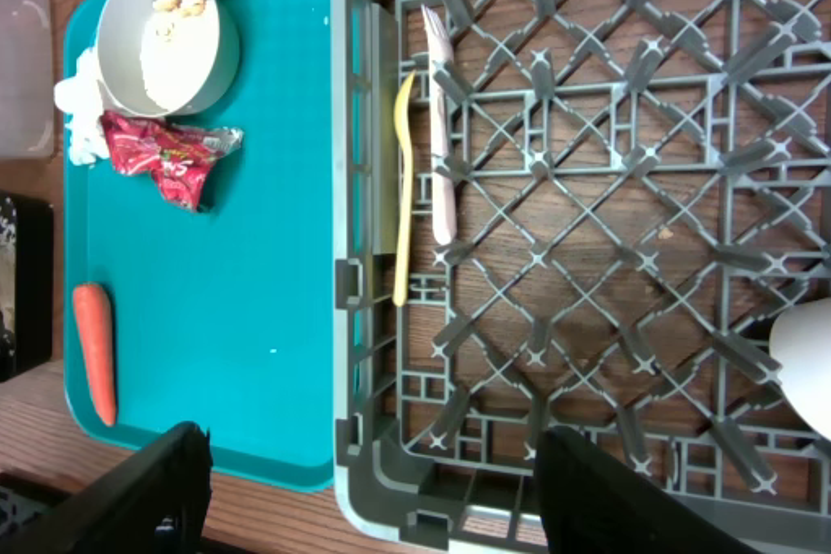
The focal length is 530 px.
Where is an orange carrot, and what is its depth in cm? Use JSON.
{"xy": [91, 307], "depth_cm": 47.3}
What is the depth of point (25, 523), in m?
0.513
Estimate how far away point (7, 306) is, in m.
0.507
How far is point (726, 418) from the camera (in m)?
0.310
